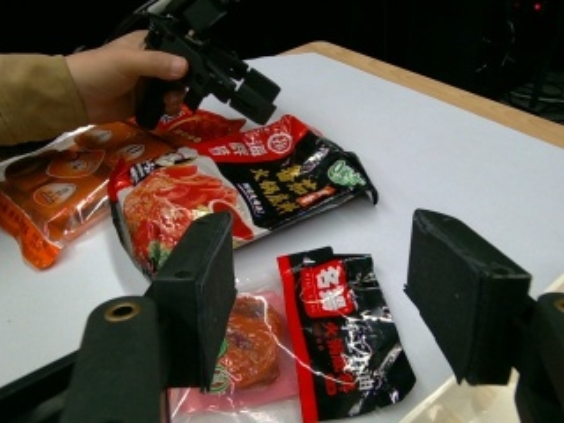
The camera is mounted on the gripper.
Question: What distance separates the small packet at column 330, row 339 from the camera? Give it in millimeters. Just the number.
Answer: 238

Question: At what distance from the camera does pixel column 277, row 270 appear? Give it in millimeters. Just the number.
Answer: 294

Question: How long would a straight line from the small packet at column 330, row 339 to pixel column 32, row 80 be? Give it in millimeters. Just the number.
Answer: 326

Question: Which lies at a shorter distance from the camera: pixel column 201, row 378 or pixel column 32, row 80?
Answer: pixel column 201, row 378

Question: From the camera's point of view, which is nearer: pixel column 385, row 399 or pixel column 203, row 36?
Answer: pixel column 385, row 399

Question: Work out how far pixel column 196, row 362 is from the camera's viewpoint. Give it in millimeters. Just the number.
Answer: 72

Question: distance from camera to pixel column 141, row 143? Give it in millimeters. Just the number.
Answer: 423

